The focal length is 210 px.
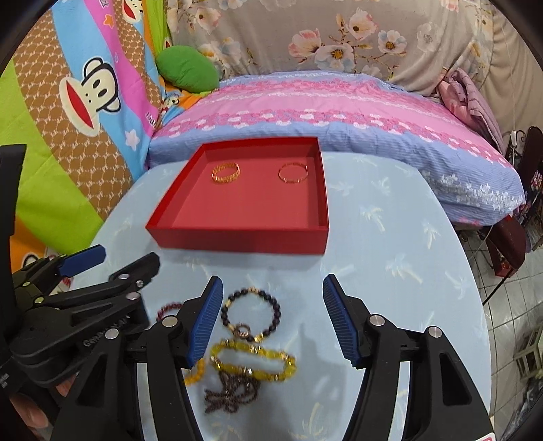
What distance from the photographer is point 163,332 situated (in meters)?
0.07

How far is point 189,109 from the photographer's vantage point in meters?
0.67

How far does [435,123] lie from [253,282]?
2.562 ft

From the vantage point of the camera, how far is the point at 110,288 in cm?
8.3

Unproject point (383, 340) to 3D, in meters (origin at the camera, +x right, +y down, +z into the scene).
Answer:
(0.041, 0.041, 0.061)

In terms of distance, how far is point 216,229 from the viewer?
234mm

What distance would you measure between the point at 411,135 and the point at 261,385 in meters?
0.59

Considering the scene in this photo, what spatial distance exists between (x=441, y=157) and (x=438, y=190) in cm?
8.8

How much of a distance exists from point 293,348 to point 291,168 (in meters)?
0.30

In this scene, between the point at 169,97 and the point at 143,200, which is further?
the point at 169,97

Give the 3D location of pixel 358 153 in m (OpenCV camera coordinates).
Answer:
(0.187, -0.163, 0.411)

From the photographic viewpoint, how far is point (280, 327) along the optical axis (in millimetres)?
202

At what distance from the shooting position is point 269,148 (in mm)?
401

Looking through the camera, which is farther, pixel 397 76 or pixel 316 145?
pixel 397 76

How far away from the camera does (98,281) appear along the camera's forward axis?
25.2 centimetres

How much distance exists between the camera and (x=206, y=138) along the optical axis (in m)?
0.47

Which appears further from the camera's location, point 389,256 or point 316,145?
point 316,145

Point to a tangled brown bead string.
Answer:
[231,394]
